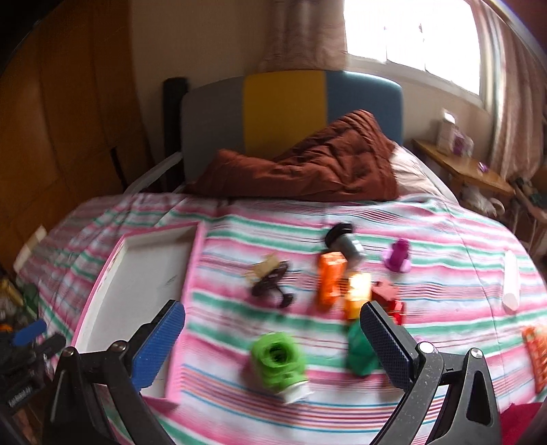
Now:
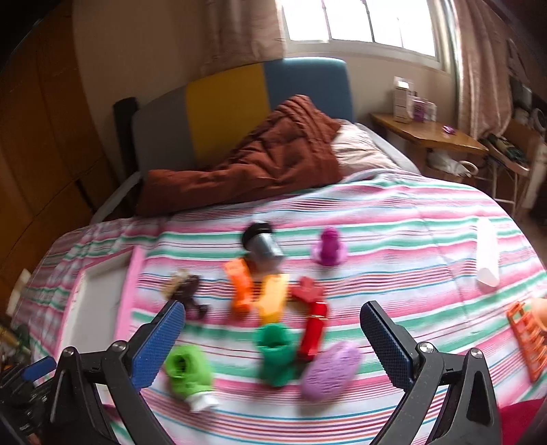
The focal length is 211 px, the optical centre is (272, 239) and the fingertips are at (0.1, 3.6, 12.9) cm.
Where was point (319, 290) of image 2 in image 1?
[394, 291]
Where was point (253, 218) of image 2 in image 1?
[326, 218]
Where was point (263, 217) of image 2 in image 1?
[336, 219]
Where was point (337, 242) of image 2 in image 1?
[407, 253]
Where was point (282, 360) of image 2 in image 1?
[368, 351]
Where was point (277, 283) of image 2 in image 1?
[363, 280]
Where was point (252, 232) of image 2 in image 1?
[339, 231]
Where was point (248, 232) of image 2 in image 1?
[335, 230]
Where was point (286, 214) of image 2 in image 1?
[356, 220]
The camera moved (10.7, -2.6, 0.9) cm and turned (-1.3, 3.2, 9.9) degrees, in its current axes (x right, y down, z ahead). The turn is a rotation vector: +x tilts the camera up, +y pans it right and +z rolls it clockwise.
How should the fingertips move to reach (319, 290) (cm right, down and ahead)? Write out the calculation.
Match in image 1: (394, 291)
Lens distortion: too large to triangulate
Depth ≈ 24.9 cm
Right of the camera ≈ 5.9 cm
Down from the camera ≈ 6.2 cm
Offset = (right, down, depth) - fingertips = (5.9, 6.2, 24.9) - (0.1, 3.6, 12.9) = (5.8, 2.6, 12.0) cm
Between the fingers? no
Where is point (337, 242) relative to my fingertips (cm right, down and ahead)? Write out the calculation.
Match in image 1: (407, 253)
Lens distortion: too large to triangulate
Depth ≈ 28.3 cm
Right of the camera ≈ 9.1 cm
Down from the camera ≈ 0.5 cm
Offset = (right, down, depth) - fingertips = (9.1, 0.5, 28.3) - (0.1, 3.6, 12.9) = (9.0, -3.1, 15.4) cm
Between the fingers? no
